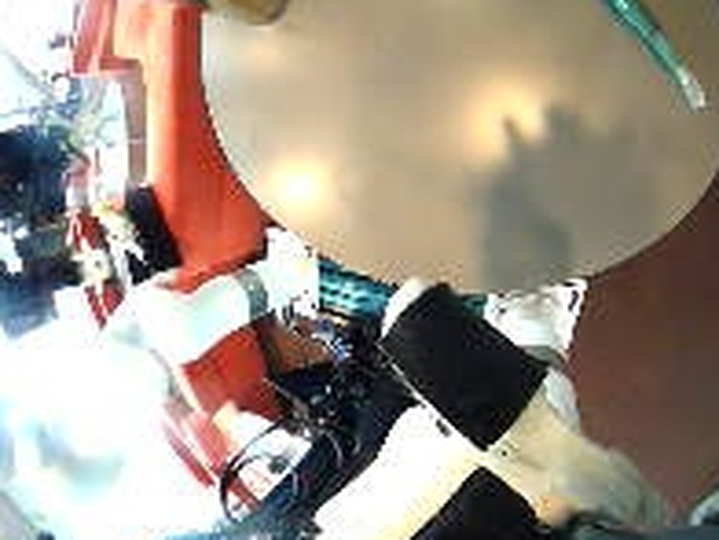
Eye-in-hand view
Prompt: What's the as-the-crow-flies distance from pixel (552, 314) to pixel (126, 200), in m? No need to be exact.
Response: 1.34 meters

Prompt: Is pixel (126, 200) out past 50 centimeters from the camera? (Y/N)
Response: Y

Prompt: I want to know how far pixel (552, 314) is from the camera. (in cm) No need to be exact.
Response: 35 centimeters

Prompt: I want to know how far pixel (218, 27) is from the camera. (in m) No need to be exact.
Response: 0.39 meters

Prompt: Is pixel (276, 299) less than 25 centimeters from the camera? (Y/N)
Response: N

